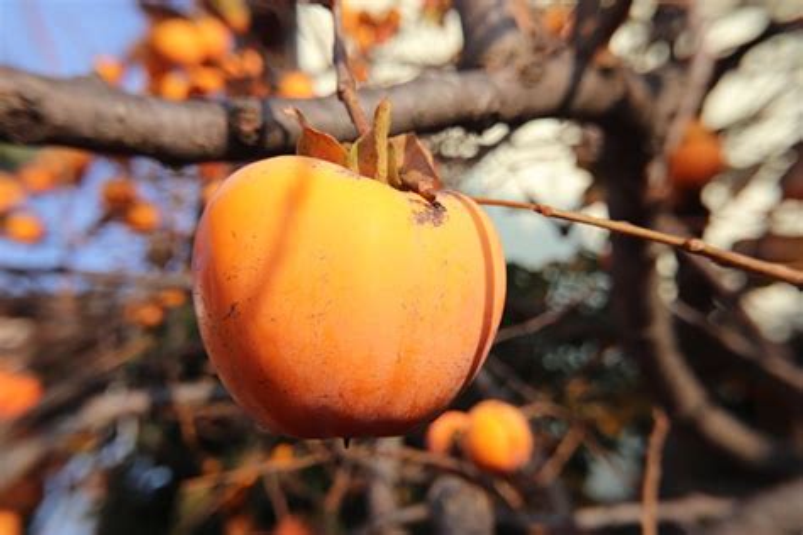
What does the blurred orange fruit near x=697, y=158 measure across?
(A) 0.2 feet
(B) 0.6 feet
(C) 0.4 feet
-> A
How far away from the viewer does the blurred orange fruit near x=697, y=158 sit?
(A) 17.7 feet
(B) 8.4 feet
(C) 4.0 feet
(D) 37.4 feet
-> C
